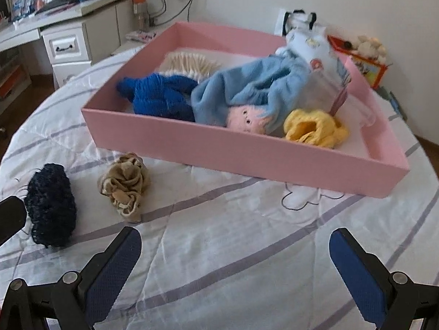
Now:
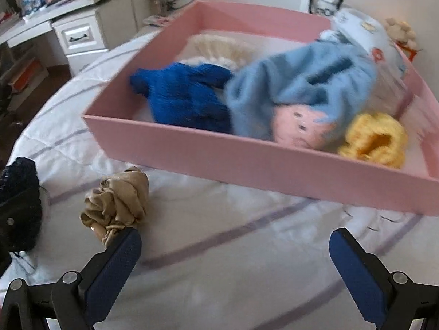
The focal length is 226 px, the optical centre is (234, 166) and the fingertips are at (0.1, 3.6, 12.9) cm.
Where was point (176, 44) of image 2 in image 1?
[155, 58]
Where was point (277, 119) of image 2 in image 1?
[230, 116]
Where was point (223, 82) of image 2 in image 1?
[191, 89]
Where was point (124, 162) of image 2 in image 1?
[110, 151]
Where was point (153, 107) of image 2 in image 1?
[136, 107]
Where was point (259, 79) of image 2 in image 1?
[216, 85]
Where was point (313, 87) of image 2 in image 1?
[258, 91]
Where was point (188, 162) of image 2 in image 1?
[161, 147]
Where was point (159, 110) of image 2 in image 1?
[141, 108]
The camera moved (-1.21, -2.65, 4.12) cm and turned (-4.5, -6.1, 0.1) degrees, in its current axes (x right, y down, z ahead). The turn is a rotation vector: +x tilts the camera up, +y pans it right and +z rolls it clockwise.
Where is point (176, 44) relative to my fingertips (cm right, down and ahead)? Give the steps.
In image 1: (155, 58)
Lens distortion: too large to triangulate
Depth ≈ 21.6 cm
Right of the camera ≈ -6.4 cm
Down from the camera ≈ -13.4 cm
From the fingertips = (right, down, depth) - fingertips = (-6.4, -13.4, 21.6) - (0.1, 3.6, 12.9) = (-6.5, -17.0, 8.7) cm
Would closing now pinch that exact spot? no
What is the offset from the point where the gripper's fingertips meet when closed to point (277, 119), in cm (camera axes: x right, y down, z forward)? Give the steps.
In image 1: (230, 116)
Lens distortion: small
Corrected for the turn = (230, 116) rotated by (4.5, 6.1, -0.1) degrees = (254, 97)
Disparity in x = 254 - 277 = -23 px
Pixels from centre = 254 - 234 = 20 px
Depth = (focal length × move right - pixels from centre × move ahead) / disparity = (226 × (-1.21) - 20 × 4.12) / (-23) = (-273.46 - 82.4) / (-23) = -355.86 / (-23) = 15.5 cm
Right of the camera = (x - centre x) × depth / focal length = (277 - 234) × 15.5 / 226 = 2.9 cm
Down from the camera = (y - centre y) × depth / focal length = (119 - 166) × 15.5 / 226 = -3.2 cm
From the fingertips = (right, down, depth) - fingertips = (2.9, -3.2, 15.5) - (0.1, 3.6, 12.9) = (2.8, -6.8, 2.6) cm
Would closing now pinch that exact spot? no
